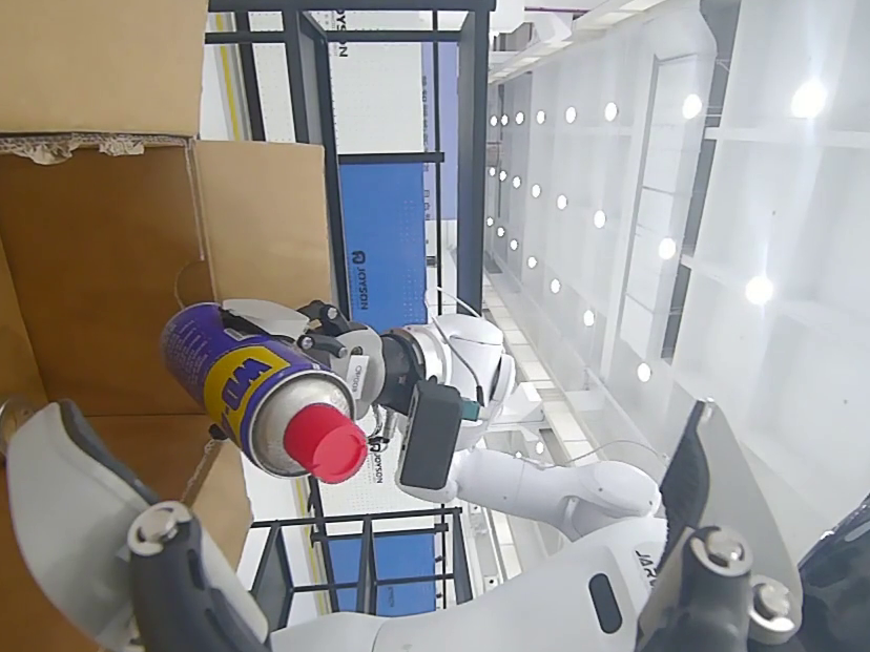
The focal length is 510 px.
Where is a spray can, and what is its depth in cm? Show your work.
Location: (285, 408)
Endpoints: (232, 440), (296, 348)
Span in the image = √((296 − 232)² + (440 − 348)²) = 112 px
Real span ≈ 5.9 cm
Distance from the camera = focal length × real span / span in the image = 510 × 5.9 / 112 = 26.9 cm
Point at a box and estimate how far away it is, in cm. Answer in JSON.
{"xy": [19, 204], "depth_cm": 35.4}
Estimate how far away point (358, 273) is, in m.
3.196
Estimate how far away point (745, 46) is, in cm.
419.6
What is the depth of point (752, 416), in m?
4.483
